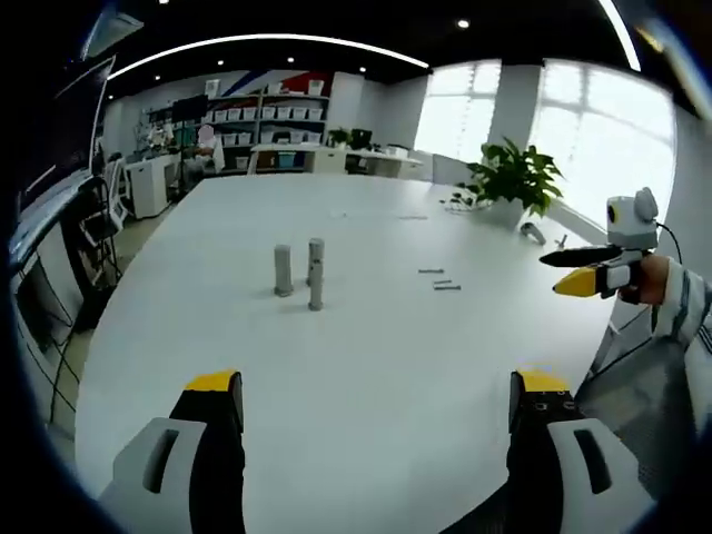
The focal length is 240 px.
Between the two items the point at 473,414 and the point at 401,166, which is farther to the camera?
the point at 401,166

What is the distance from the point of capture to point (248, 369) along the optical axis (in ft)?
0.62

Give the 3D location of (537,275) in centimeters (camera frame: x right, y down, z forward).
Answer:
(41.8, 0.8, 48.6)

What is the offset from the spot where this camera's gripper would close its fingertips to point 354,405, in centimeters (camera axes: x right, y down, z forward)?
(-1.9, 5.8, 6.6)

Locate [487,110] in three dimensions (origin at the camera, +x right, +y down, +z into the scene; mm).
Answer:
(1621, -2261, 2419)

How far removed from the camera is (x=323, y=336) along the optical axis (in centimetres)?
24.4

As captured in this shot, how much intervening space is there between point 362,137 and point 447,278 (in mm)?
3737

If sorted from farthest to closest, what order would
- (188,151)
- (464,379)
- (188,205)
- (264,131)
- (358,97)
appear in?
(358,97) > (264,131) > (188,151) > (188,205) > (464,379)

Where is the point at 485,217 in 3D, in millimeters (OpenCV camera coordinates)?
(464, -224, 864)

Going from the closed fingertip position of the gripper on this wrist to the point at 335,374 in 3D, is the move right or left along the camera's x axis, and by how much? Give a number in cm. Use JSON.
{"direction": "left", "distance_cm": 3.8}

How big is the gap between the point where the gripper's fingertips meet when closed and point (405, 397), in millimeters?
103

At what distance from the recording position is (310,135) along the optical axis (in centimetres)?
442.4

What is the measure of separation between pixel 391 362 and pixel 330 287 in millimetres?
138

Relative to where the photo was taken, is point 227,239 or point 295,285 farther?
point 227,239

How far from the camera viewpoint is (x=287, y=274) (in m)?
0.28

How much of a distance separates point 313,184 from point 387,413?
0.83m

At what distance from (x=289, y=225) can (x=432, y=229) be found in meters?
0.35

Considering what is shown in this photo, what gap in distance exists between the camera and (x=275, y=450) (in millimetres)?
131

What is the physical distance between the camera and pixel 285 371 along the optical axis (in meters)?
0.20

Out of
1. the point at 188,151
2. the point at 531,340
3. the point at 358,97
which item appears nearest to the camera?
the point at 531,340

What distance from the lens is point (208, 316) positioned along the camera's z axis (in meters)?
0.23

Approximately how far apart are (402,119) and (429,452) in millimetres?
5347

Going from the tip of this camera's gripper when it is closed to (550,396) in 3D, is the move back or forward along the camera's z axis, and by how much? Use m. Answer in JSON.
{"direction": "back", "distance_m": 0.045}

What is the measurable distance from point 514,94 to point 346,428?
3.39 meters

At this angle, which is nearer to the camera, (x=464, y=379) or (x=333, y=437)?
(x=333, y=437)

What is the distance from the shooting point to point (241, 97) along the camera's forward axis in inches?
133.41

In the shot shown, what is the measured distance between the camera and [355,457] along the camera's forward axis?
0.14 metres
